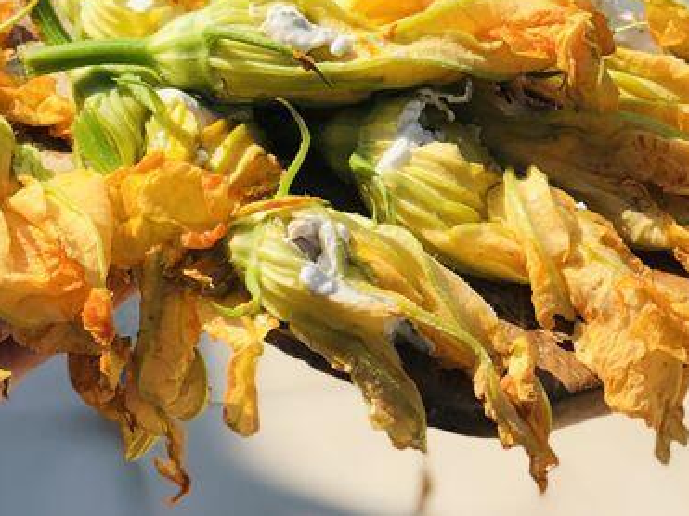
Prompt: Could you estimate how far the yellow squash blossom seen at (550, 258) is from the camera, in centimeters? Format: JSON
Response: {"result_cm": 60.1}

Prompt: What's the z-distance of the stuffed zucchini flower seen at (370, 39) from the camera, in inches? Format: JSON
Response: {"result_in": 24.7}

